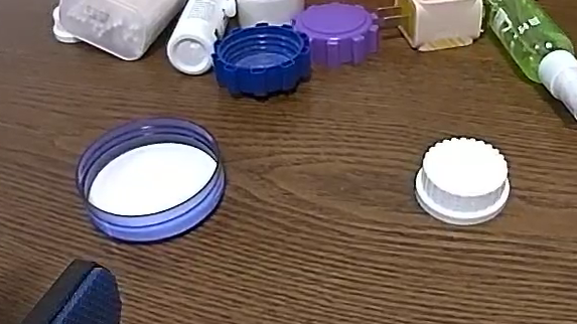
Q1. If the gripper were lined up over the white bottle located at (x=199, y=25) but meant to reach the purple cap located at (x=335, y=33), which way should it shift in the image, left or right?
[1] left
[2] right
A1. 2

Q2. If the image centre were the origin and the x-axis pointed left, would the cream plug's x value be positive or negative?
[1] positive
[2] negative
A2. 2

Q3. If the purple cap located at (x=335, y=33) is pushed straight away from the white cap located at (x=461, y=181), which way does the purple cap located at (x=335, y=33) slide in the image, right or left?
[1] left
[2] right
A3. 1

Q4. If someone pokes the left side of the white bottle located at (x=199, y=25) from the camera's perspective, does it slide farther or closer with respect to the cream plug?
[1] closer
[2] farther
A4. 1

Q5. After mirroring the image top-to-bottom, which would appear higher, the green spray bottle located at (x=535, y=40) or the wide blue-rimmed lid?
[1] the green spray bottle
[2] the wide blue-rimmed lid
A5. 2

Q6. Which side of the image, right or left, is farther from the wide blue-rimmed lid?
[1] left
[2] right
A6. 2

